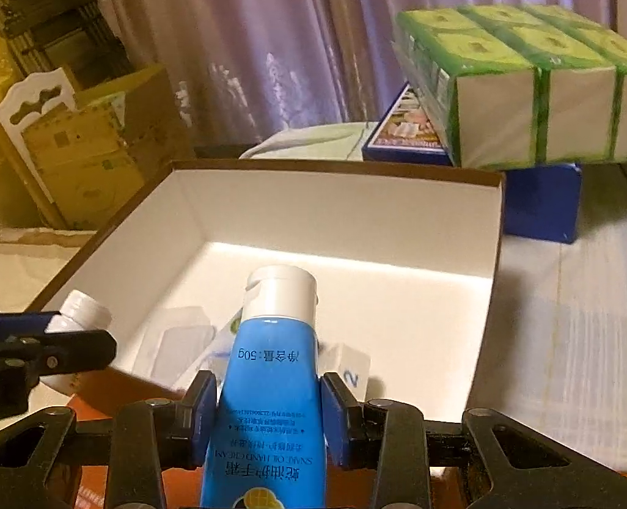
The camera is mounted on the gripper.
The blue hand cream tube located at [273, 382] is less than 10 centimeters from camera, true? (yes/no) no
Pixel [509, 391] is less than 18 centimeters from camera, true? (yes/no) no
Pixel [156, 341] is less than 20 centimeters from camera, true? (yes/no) no
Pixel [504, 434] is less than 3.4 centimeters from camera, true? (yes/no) no
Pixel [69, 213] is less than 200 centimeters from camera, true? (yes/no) yes
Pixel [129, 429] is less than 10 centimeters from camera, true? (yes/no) yes
